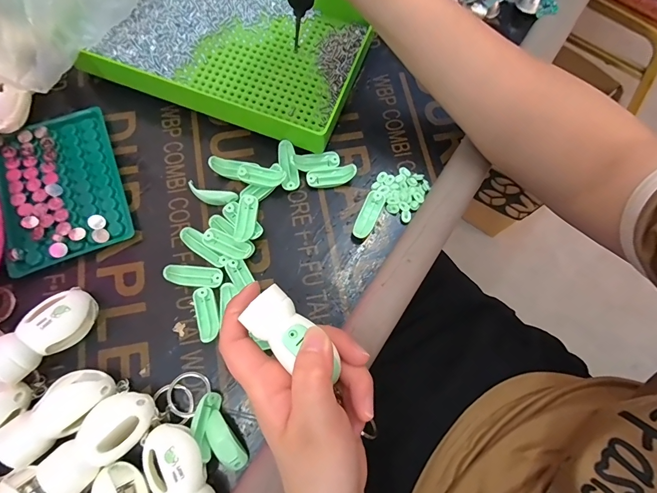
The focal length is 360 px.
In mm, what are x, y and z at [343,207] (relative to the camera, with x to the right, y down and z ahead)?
(13, -33, 303)

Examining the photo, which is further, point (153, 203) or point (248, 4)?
point (248, 4)

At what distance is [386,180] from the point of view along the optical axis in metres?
0.306

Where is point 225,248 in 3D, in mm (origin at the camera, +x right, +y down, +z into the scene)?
(-80, 1, 277)

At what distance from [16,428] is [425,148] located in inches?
14.08

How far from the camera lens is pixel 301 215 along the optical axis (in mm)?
299

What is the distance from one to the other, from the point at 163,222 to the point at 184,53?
0.513 feet

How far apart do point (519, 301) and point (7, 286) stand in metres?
1.150

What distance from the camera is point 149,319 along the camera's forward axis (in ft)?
0.889

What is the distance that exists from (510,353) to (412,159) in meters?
0.205

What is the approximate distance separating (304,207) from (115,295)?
0.533 feet

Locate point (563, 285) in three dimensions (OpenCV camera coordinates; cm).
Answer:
(64.3, 10.7, 98.0)

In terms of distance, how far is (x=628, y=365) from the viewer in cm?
93.9

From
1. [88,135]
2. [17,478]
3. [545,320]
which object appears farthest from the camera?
[545,320]

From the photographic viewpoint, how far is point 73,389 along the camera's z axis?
0.229 metres

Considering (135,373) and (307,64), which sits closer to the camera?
(135,373)

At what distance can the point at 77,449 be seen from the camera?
219mm

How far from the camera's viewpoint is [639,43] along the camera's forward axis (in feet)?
2.664

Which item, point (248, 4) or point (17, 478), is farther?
point (248, 4)

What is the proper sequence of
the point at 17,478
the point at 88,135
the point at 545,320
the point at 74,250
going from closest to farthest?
the point at 17,478
the point at 74,250
the point at 88,135
the point at 545,320

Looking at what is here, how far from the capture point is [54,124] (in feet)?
1.001

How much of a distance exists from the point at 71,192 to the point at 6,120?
0.079m

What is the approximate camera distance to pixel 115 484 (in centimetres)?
21.9
